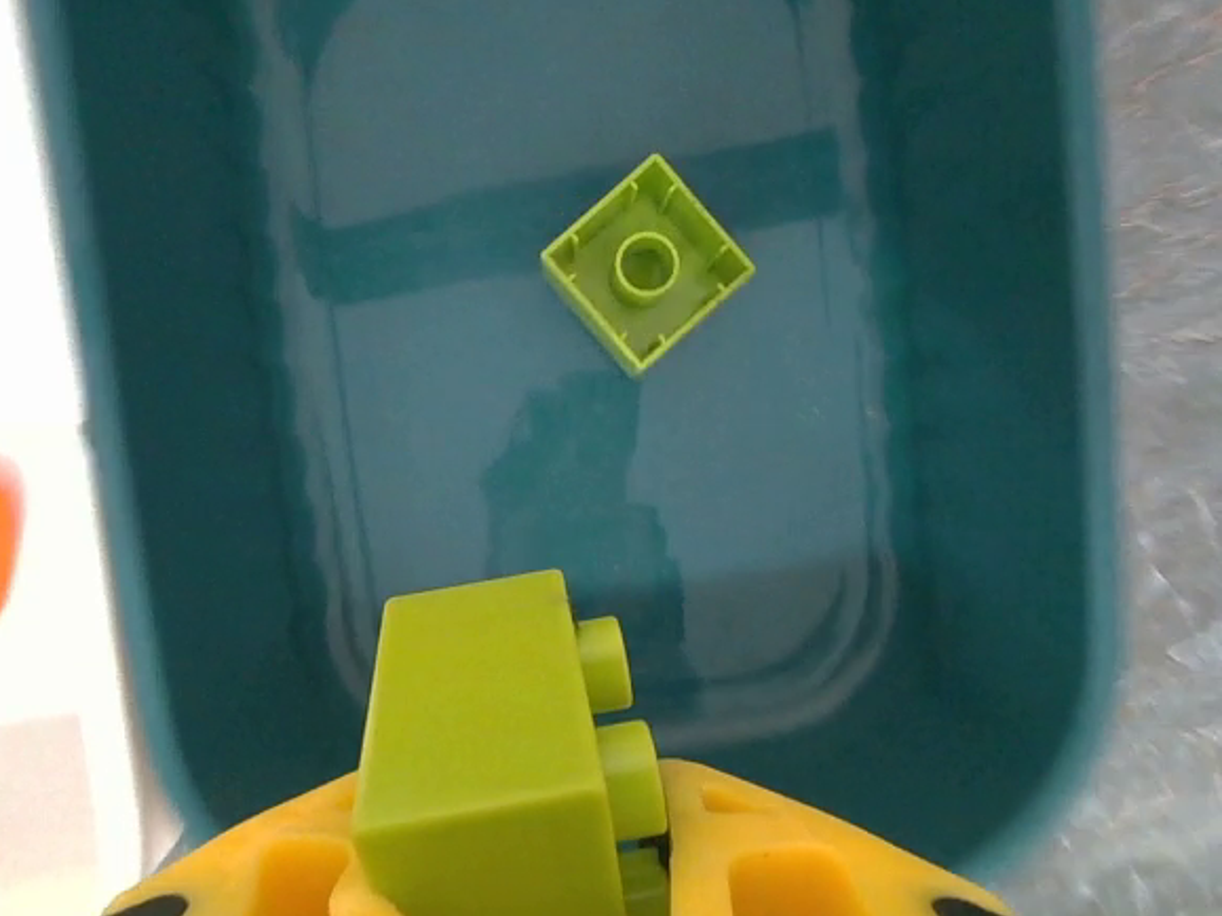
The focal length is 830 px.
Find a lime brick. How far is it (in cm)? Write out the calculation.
Location: (471, 733)
Endpoints: (359, 789), (661, 789)
Apparent span = 661 - 359 = 302 px
Actual span ~ 2.5 cm
Distance from the camera = focal length * actual span / apparent span = 830 * 2.5 / 302 = 6.9 cm
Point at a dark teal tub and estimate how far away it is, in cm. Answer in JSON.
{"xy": [146, 421], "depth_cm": 14.2}
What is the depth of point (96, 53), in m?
0.14
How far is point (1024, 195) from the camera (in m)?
0.14
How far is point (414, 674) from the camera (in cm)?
7.6
